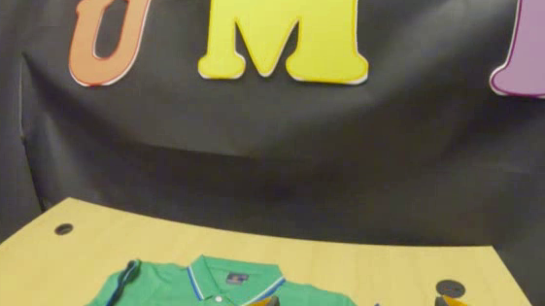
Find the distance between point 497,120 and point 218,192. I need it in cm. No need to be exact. 59
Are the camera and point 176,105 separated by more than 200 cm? Nope.
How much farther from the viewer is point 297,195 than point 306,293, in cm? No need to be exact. 18
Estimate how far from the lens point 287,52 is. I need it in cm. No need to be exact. 54
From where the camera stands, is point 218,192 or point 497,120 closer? point 497,120
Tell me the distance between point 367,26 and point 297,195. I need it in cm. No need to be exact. 39
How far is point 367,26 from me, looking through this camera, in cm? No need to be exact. 47
